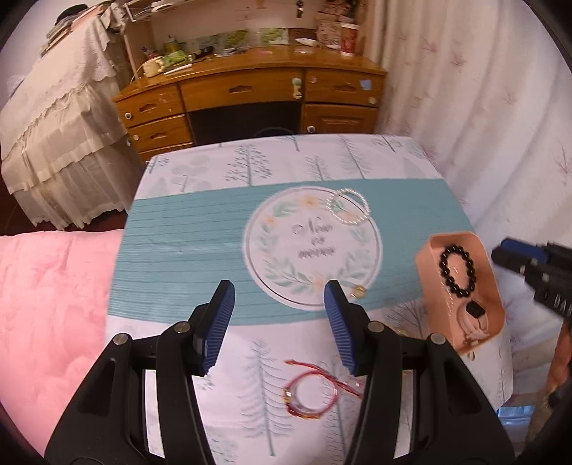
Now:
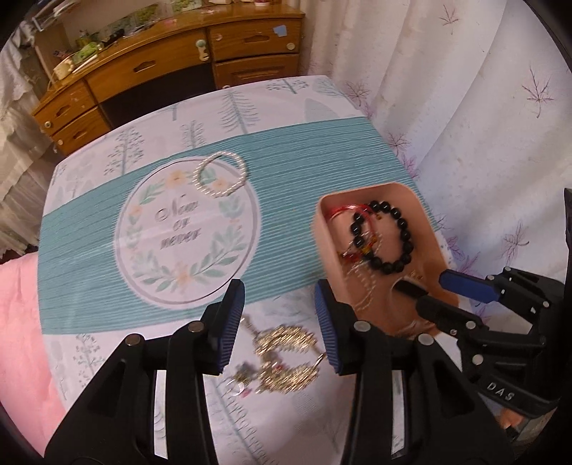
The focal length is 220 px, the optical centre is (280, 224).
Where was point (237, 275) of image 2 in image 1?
[364, 287]
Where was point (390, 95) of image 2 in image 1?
[460, 161]
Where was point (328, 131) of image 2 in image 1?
[421, 188]
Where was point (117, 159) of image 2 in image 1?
[241, 170]
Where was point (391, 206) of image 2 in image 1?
[464, 250]
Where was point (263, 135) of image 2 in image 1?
[377, 182]
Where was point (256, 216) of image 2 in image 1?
[379, 245]
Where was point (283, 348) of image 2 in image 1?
hidden
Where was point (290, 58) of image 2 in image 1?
[370, 112]
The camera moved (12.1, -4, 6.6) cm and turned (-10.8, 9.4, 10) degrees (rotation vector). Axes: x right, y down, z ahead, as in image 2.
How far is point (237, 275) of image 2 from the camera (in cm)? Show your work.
Same point in image 1: (364, 287)
Lens distortion: too large to triangulate
Depth by eye ≈ 22.7 cm
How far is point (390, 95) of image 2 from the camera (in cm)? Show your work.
Same point in image 1: (460, 161)
Lens distortion: too large to triangulate
Depth by eye ≈ 38.0 cm
